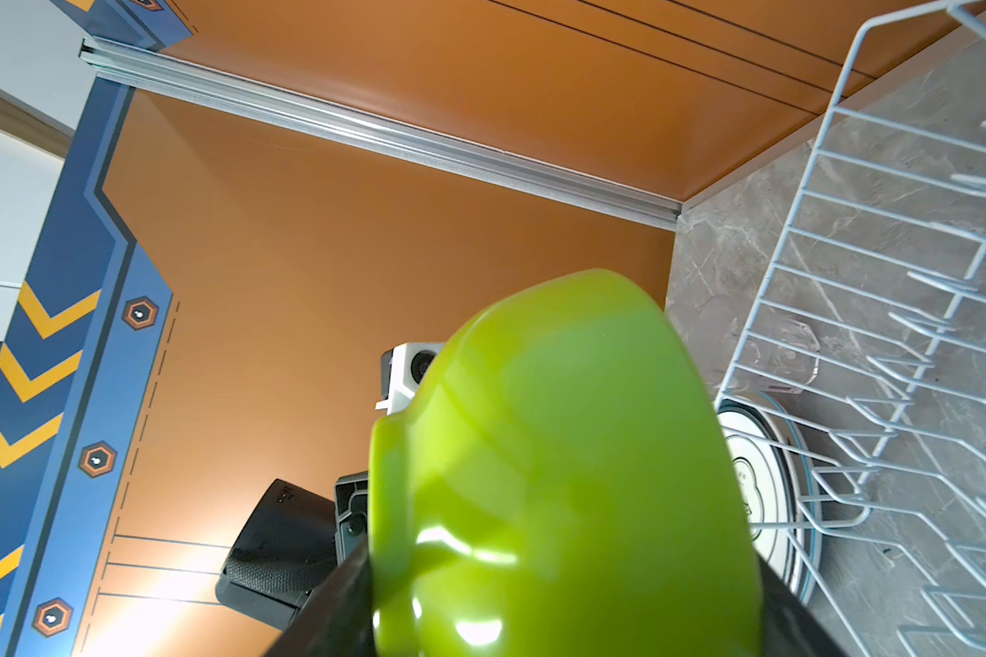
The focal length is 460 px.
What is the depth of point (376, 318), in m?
0.737
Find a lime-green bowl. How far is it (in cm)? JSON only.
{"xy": [567, 568], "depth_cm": 7.1}
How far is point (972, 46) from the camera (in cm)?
33.4
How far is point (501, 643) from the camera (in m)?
0.072
